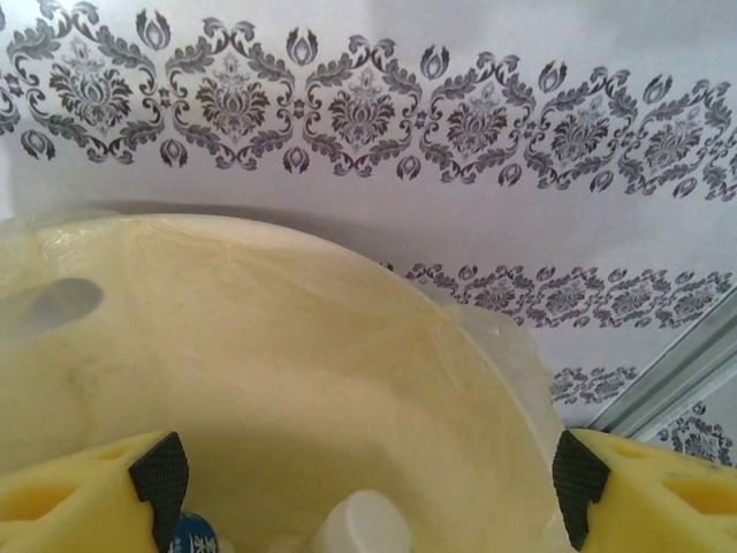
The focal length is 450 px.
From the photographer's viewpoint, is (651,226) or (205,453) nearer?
(205,453)

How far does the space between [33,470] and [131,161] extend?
0.598 feet

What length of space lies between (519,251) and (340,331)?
6.08 inches

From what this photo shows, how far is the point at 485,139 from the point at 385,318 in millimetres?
113

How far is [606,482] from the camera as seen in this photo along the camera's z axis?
75mm

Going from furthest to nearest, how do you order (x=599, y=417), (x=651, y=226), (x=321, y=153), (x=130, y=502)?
(x=599, y=417) > (x=651, y=226) > (x=321, y=153) > (x=130, y=502)

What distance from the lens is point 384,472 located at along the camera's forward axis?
0.23 meters

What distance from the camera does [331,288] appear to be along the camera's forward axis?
0.20 metres

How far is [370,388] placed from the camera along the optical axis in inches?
8.68

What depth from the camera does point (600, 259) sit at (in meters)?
0.32

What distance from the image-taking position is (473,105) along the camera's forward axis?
0.732 feet

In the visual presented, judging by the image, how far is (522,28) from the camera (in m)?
0.20

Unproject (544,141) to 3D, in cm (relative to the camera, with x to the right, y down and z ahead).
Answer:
(9.4, -7.5, 24.2)

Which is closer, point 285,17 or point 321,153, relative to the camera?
point 285,17

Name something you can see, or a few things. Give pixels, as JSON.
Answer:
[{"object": "white bottle cap", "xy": [363, 528]}]

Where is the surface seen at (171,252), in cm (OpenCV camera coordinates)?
(-8.3, -1.2, 18.9)

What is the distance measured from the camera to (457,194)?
0.856 ft

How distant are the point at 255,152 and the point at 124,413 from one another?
0.15 m
